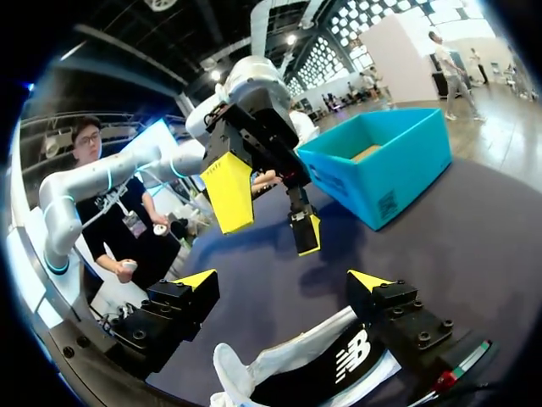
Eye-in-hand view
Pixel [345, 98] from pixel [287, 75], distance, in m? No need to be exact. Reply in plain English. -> The distance is about 2.8 m.
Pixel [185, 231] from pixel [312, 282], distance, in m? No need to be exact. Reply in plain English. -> The distance is about 3.7 m.
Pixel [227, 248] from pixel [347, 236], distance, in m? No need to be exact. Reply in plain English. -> The distance is about 0.4 m.
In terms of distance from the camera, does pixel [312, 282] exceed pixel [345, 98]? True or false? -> false
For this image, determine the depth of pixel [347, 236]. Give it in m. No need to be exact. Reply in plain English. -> Looks like 0.3 m.
